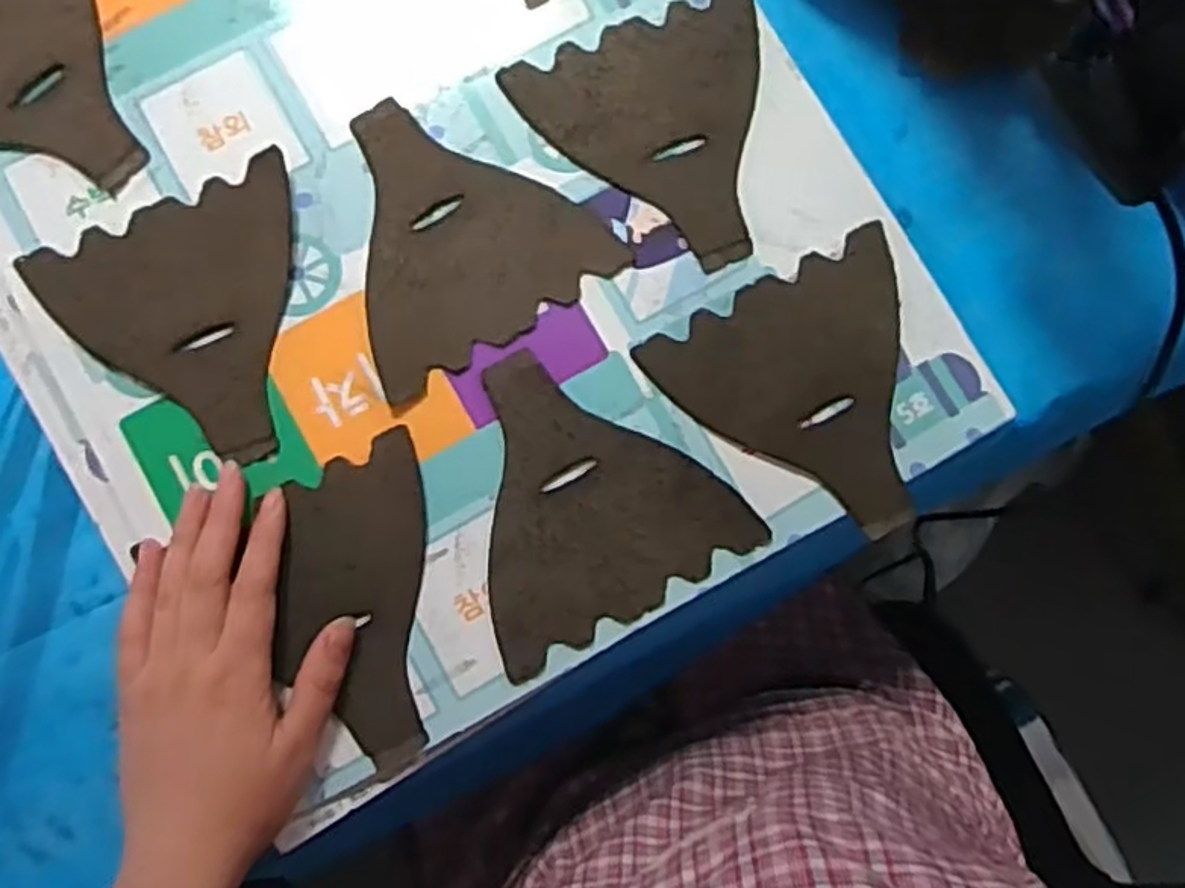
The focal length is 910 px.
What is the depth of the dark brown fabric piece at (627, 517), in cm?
42.1
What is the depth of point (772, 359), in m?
0.428
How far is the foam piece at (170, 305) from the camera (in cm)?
42.7
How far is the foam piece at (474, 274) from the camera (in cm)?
43.9
